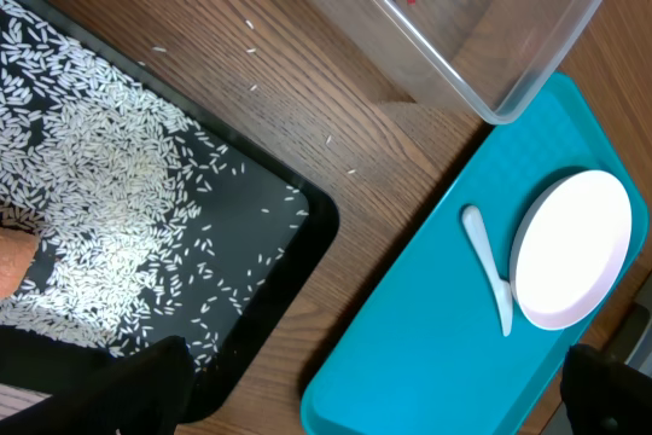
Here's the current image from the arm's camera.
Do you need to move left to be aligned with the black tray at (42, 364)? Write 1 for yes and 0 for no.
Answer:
1
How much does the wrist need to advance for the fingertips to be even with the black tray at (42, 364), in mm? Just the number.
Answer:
101
